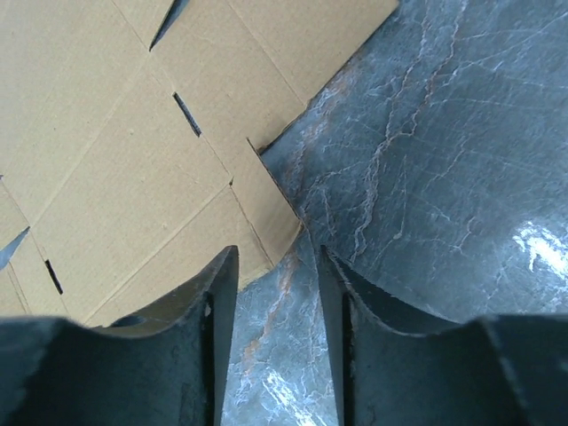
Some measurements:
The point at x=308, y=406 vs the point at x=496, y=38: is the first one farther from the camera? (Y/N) Y
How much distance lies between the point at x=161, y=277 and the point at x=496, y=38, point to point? approx 19.5 centimetres
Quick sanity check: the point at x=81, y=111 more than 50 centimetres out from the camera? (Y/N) N
